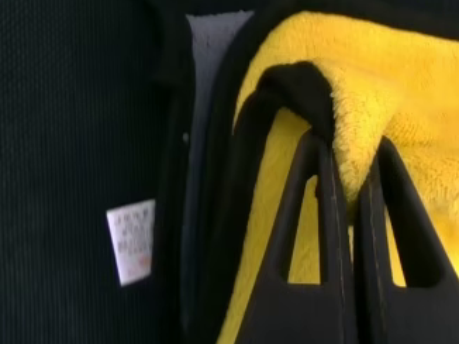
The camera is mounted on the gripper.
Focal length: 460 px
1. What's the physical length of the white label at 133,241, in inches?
1.0 in
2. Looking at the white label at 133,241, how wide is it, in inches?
0.5 in
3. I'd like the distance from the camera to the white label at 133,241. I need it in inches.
6.0 in
